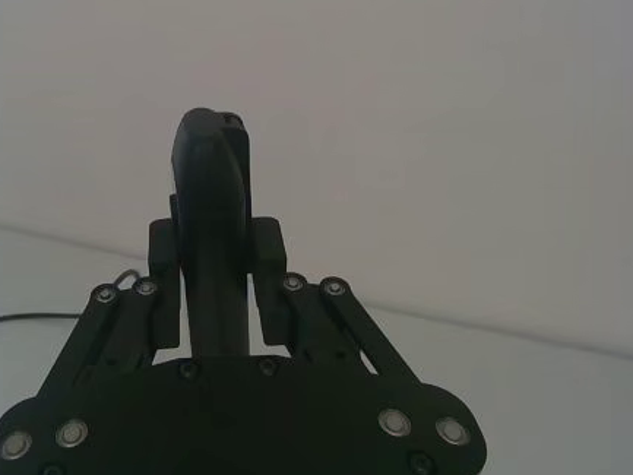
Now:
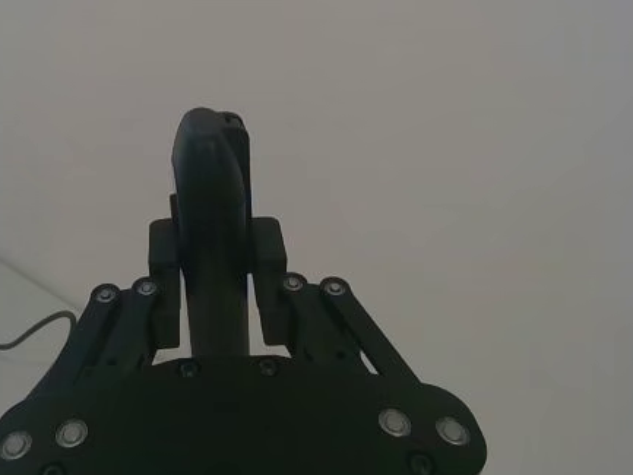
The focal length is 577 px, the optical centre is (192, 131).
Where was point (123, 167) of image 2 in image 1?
[142, 117]
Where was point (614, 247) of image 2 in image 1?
[619, 25]
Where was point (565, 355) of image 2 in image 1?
[603, 145]
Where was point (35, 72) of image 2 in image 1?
[33, 60]
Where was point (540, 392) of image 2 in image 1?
[590, 187]
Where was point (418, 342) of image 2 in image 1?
[463, 181]
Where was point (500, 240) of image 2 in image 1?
[508, 58]
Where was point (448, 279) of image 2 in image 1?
[471, 113]
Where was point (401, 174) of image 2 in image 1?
[395, 30]
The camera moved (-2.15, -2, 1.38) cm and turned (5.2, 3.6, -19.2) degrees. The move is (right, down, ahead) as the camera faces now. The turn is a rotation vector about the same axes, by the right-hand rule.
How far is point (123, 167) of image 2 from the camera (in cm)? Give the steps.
Match in image 1: (142, 117)
Lens distortion: small
With the camera's turn undone = (142, 117) rotated by (-5.2, -3.6, 19.2) degrees = (105, 147)
Parallax in y = 147 - 167 = -20 px
Pixels from centre = 147 - 131 = 16 px
Depth = (focal length * move down - pixels from centre * move ahead) / parallax = (577 * (-2) - 16 * 1.38) / (-20) = (-1154 - 22.08) / (-20) = -1176.08 / (-20) = 58.8 cm
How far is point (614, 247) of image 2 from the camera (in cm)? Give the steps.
Match in image 1: (619, 25)
Lens distortion: small
With the camera's turn undone = (619, 25) rotated by (-5.2, -3.6, 19.2) degrees = (567, 214)
Parallax in x = 567 - 614 = -47 px
Pixels from centre = 567 - 192 = 375 px
Depth = (focal length * move right - pixels from centre * move ahead) / parallax = (577 * (-2.15) - 375 * 1.38) / (-47) = (-1240.55 - 517.5) / (-47) = -1758.05 / (-47) = 37.4 cm
